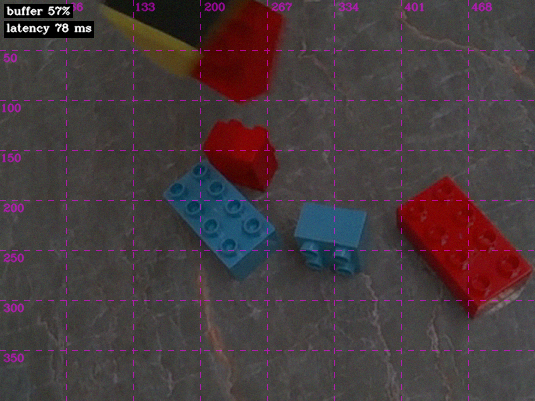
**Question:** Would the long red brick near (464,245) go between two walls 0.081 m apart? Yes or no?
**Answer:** Yes

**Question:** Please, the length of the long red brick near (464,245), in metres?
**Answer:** 0.065 m

